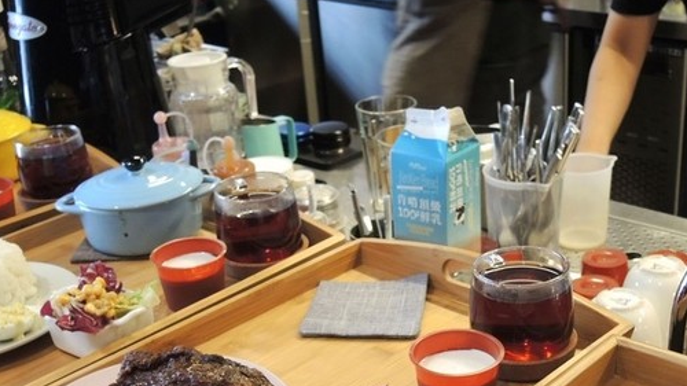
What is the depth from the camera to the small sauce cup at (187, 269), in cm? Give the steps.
Edges: (156, 273), (225, 249)
True size across the line of sight ≈ 6.8 cm
Size in pixels = √((225 − 156)² + (273 − 249)²) = 73 px
Focal length ≈ 940 px
Depth = focal length × true size / size in pixels = 940 × 6.8 / 73 = 87.6 cm
